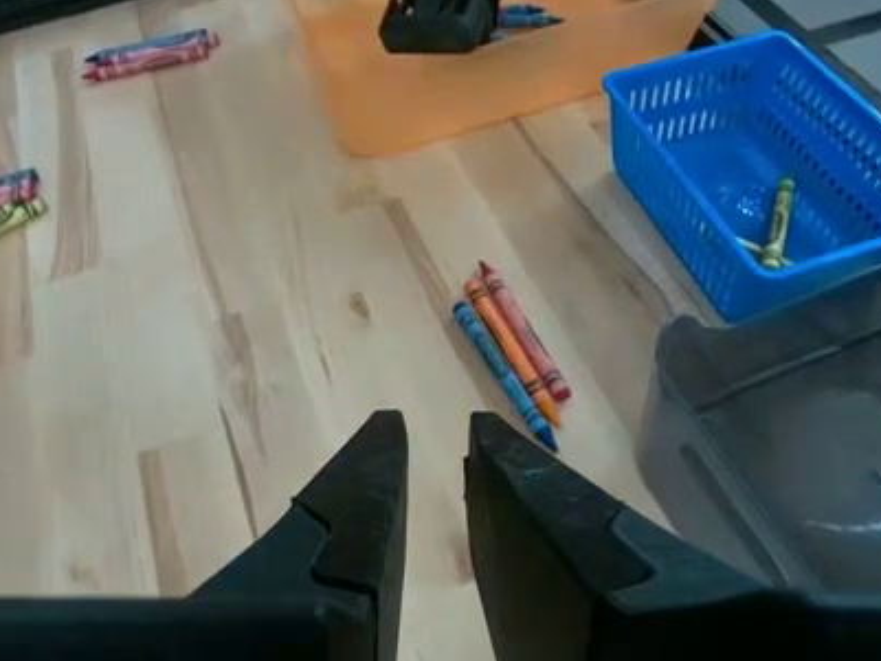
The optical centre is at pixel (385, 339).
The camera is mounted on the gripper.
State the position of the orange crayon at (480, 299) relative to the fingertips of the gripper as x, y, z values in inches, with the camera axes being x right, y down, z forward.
(1.6, -1.3, 10.2)

